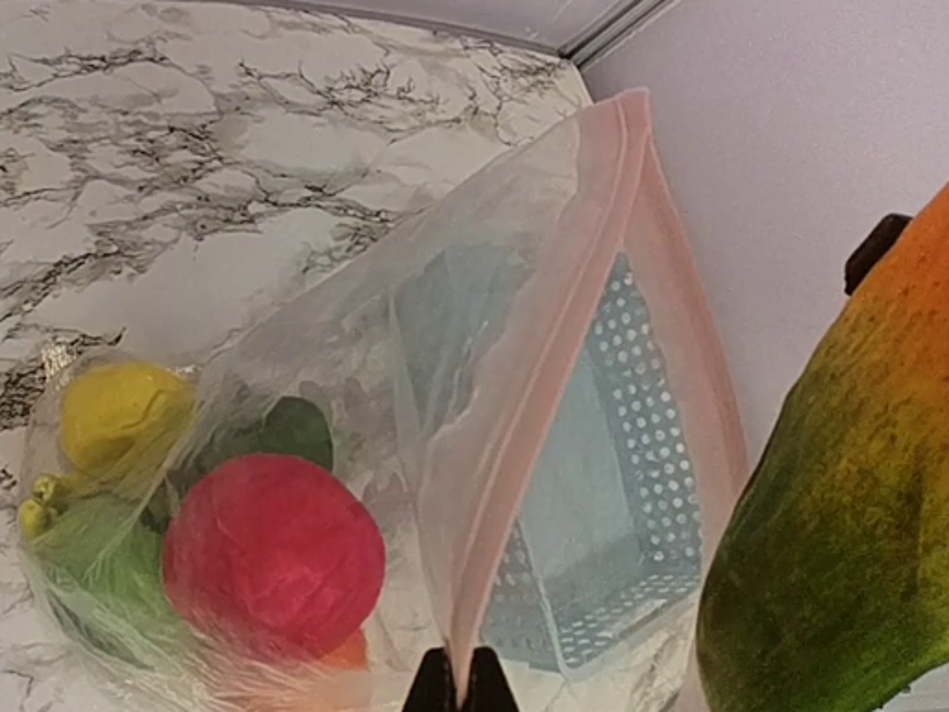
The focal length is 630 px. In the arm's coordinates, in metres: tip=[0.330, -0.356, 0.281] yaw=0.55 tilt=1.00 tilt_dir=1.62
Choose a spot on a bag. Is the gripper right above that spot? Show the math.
Bag: at (306, 572)
Spot straight below the gripper: (236, 627)
Gap right in the picture ≈ 0.018 m
Gap up in the picture ≈ 0.021 m
Picture right, in the arm's axes = (cos(yaw), sin(yaw)) = (cos(0.55), sin(0.55)) = (0.853, 0.523)
Picture up, in the arm's axes = (-sin(yaw), cos(yaw)) = (-0.523, 0.853)
Move = gap right * picture right + gap up * picture up = 0.018 * (0.853, 0.523) + 0.021 * (-0.523, 0.853) = (0.004, 0.027) m
Goal = tip + move = (0.330, -0.356) + (0.004, 0.027) = (0.334, -0.329) m
Length of the move = sqrt(0.004^2 + 0.027^2) = 0.027 m
Lined up (within 0.02 m)? 0.027 >= 0.02, so no
